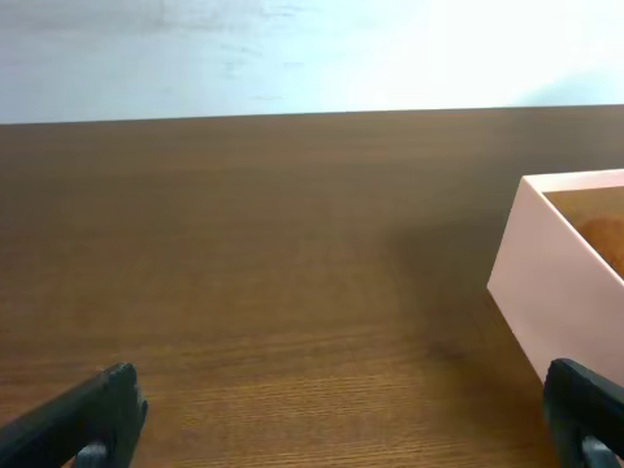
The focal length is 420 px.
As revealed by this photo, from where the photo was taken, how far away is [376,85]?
57.3 cm

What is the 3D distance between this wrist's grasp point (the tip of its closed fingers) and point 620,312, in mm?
164

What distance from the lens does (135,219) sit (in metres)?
0.41

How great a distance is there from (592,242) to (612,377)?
0.08 metres

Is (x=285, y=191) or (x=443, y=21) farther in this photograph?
(x=443, y=21)

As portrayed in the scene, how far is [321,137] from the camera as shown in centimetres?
53.4

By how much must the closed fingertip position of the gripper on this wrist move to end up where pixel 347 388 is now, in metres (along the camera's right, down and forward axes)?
(0.016, 0.062, 0.167)

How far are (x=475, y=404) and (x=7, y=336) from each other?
31.8 centimetres

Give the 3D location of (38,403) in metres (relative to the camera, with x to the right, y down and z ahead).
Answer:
(-0.164, 0.102, 0.267)

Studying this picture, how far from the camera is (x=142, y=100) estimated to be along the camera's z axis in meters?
0.58

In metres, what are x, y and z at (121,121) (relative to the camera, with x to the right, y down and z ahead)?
(-0.255, -0.152, 0.589)

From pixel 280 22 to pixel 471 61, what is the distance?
25.8 cm

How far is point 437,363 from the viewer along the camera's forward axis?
0.27 metres

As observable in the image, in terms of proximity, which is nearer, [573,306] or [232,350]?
[573,306]

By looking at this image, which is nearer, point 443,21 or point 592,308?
point 592,308

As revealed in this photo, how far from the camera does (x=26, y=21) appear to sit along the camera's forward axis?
0.52 meters

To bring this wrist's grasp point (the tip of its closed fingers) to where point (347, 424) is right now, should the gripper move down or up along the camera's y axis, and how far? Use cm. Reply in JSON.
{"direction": "down", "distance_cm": 7.7}

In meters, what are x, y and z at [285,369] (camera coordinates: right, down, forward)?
(-0.017, 0.088, 0.275)

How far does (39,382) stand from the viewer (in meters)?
0.28

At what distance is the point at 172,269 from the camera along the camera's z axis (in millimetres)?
355

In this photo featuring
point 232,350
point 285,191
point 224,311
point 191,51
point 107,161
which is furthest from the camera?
point 191,51

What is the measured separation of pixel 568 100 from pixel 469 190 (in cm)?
30.8

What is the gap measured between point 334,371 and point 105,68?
1.624 feet

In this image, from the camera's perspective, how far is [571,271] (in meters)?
0.22

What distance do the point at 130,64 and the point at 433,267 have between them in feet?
1.51

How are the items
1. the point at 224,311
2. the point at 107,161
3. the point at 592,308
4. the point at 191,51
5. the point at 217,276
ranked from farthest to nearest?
the point at 191,51
the point at 107,161
the point at 217,276
the point at 224,311
the point at 592,308

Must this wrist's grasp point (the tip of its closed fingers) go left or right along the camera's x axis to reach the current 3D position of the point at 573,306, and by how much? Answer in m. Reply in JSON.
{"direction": "right", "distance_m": 0.137}
